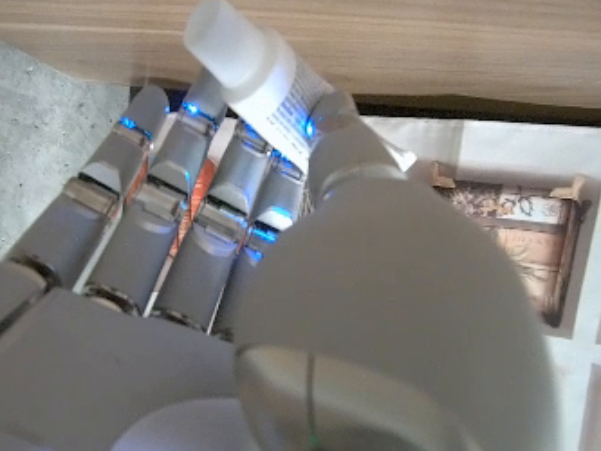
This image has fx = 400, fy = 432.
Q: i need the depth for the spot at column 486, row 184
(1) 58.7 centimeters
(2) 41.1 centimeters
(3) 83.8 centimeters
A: (2)
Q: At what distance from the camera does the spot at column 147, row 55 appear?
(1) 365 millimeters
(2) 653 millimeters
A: (1)
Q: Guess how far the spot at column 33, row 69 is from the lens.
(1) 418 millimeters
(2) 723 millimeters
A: (1)
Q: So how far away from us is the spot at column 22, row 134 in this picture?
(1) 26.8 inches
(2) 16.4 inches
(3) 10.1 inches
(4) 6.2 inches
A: (2)
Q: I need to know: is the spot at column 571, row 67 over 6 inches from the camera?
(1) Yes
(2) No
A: (1)
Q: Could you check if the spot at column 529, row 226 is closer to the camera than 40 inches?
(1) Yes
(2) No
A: (1)
